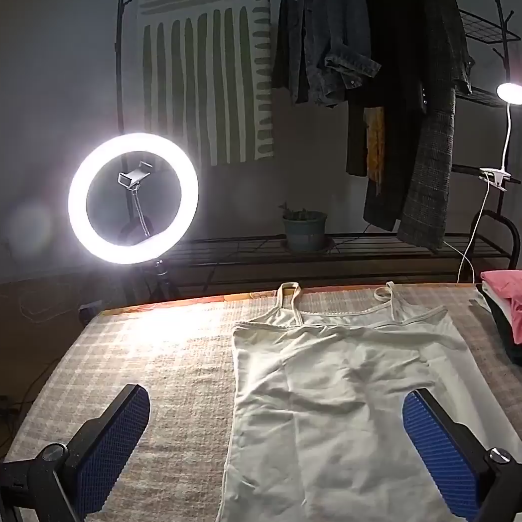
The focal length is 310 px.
Planning a pinch grasp: is the potted plant located at (304,225) narrower than the 7 cm finger gap? -> No.
What is the Euclidean distance between the checked table cloth located at (172,385) and the white camisole located at (336,436)? -> 23.8 cm.
